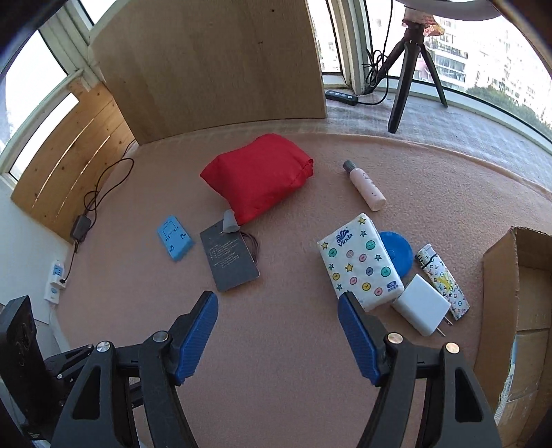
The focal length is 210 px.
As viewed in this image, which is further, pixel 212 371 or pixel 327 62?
pixel 327 62

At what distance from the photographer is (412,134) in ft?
0.818

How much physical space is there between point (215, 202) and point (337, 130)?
0.702ft

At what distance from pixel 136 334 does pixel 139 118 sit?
52.3 centimetres

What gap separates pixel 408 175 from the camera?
0.720 ft

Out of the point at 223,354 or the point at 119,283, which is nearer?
the point at 223,354

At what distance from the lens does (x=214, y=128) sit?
392 mm

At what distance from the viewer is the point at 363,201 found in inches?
8.76

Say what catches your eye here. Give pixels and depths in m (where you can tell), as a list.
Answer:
- wooden panel (214, 69): 0.278 m
- blue lid (397, 250): 0.175 m
- socket (55, 276)
- tripod (411, 65)
- patterned lighter (442, 281): 0.151 m
- cardboard box (500, 289)

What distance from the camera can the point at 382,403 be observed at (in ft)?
0.135

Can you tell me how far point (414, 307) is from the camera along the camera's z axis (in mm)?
142

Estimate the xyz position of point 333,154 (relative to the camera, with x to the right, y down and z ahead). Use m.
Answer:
(0.076, -0.114, 0.265)

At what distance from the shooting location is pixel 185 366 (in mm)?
64

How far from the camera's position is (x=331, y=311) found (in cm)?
18.2

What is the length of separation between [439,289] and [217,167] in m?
0.276

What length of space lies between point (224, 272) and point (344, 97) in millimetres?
362

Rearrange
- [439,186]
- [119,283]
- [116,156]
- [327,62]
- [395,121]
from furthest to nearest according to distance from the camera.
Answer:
[116,156] > [327,62] > [119,283] > [395,121] > [439,186]

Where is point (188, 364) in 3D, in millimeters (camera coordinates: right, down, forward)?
(-34, 48, 66)
